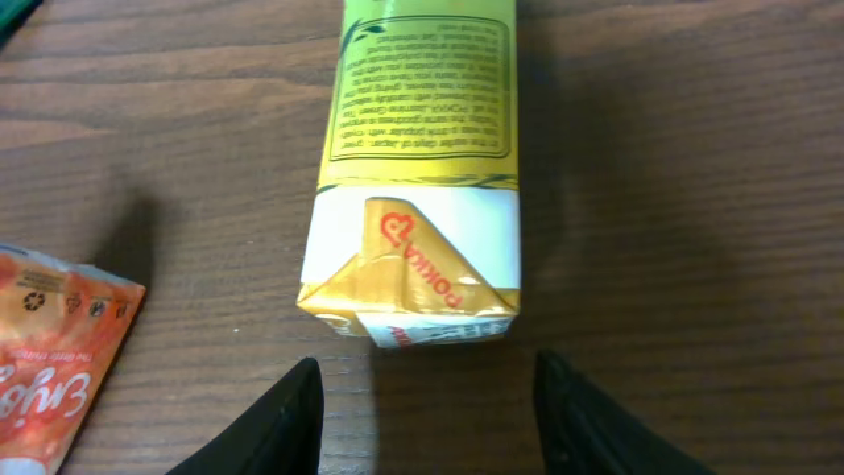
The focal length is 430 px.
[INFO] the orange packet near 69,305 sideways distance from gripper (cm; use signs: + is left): +9.4
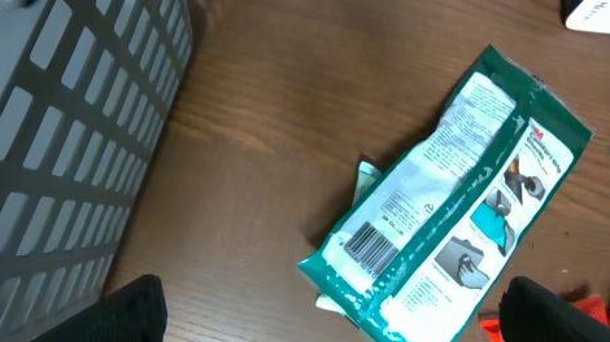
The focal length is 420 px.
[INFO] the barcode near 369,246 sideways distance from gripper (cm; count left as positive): -3.1
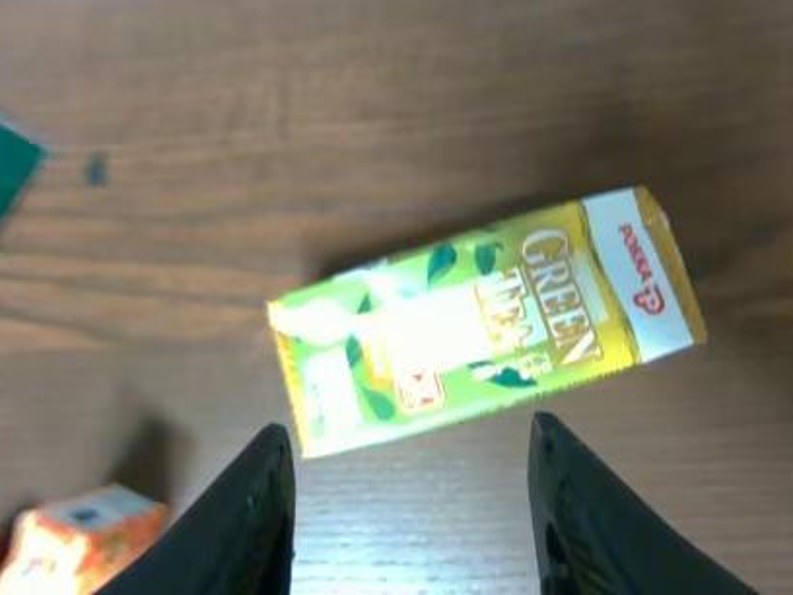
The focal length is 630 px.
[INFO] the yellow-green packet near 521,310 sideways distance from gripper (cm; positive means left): -3.8
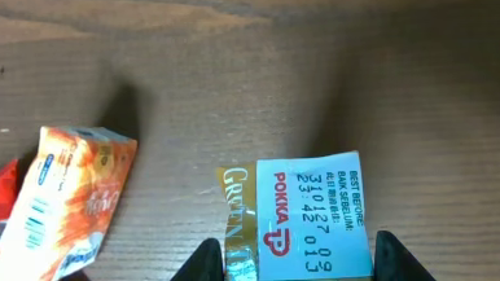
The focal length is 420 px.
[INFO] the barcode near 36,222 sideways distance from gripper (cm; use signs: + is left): +11.1
